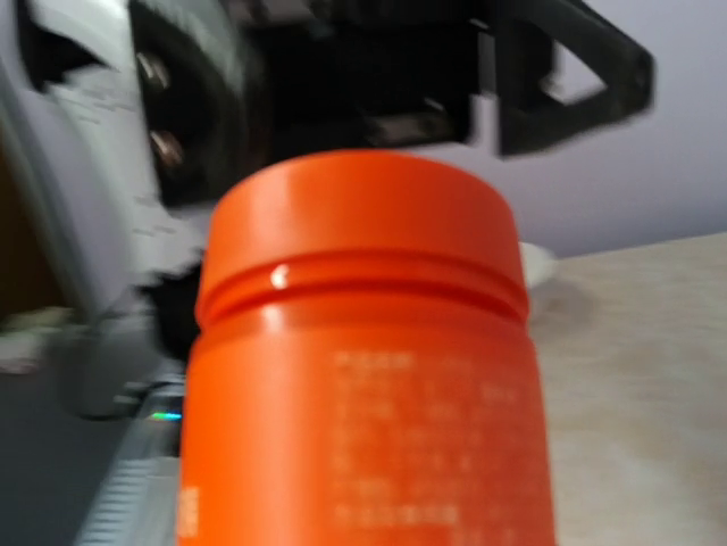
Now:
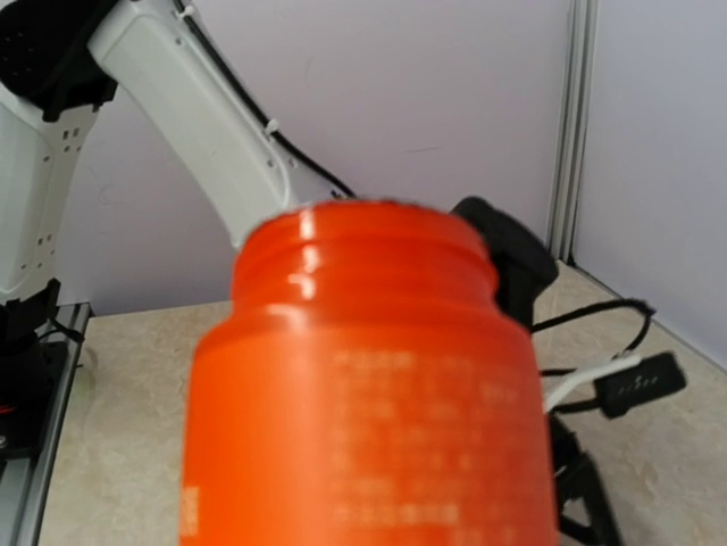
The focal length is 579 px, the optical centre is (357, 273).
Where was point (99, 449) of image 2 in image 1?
hidden
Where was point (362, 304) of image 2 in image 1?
moved
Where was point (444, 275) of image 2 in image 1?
moved
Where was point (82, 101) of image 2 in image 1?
moved
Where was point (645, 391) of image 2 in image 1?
moved
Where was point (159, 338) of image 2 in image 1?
hidden
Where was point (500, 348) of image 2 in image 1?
on the gripper
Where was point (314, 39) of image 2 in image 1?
out of view
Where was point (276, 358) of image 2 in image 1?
moved
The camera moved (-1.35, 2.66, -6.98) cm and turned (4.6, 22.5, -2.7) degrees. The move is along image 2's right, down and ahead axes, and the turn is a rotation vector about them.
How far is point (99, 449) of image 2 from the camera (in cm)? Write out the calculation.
In image 1: hidden, so can't triangulate
Depth by eye ≈ 48.9 cm
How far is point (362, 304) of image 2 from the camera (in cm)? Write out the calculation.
In image 1: it moved, so can't triangulate
Depth by eye ≈ 6.7 cm
